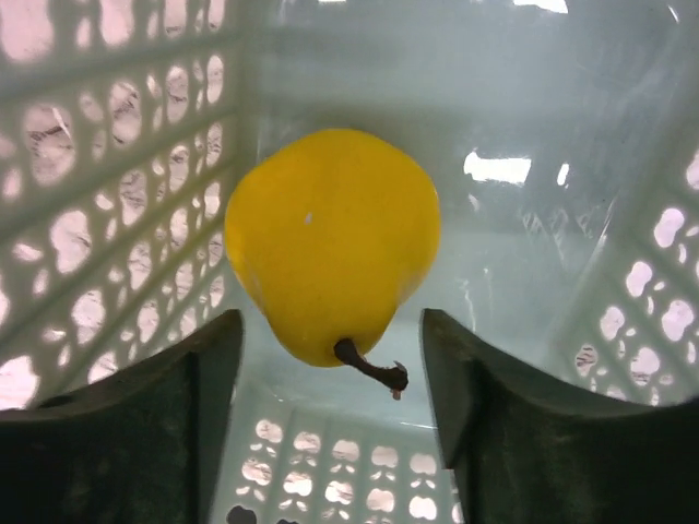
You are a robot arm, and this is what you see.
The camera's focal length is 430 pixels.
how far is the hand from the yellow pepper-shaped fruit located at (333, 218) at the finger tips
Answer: Looks like 34 millimeters.
